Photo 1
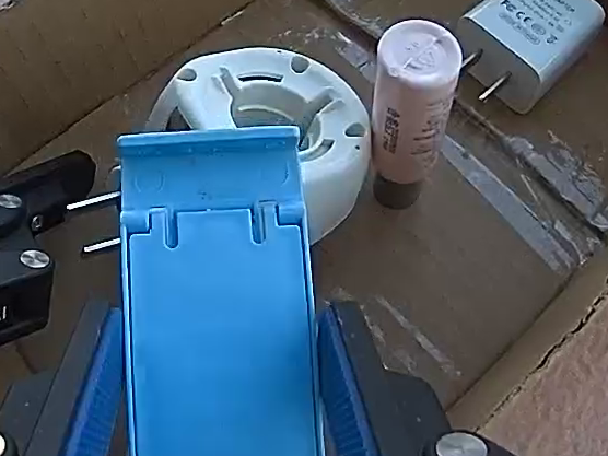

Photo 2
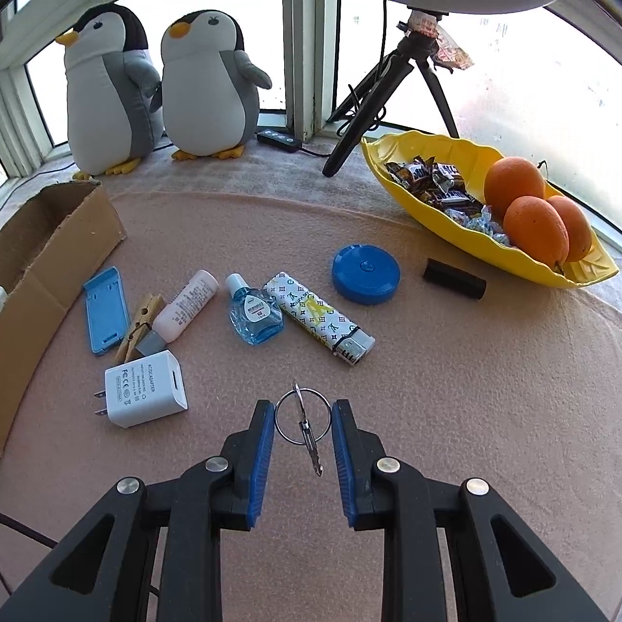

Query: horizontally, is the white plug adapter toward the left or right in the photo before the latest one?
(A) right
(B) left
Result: (A) right
